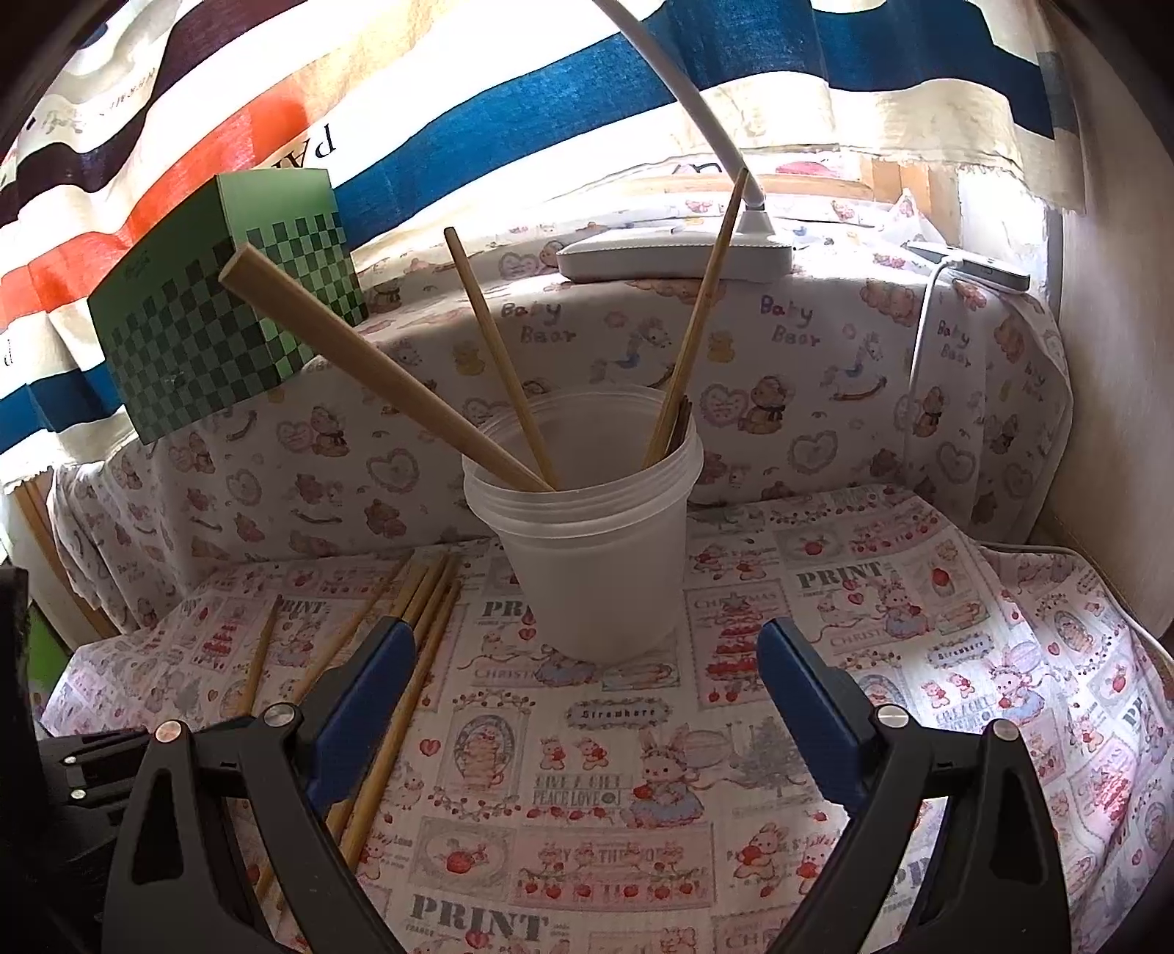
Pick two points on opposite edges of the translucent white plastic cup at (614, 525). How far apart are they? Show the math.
Real size ≈ 12.8 cm
Opposite edges: (544, 397), (671, 629)
Apparent size = √((671 − 544)² + (629 − 397)²) = 264 px
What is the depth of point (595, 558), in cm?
16.0
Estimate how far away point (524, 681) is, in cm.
20.3
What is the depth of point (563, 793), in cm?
15.2
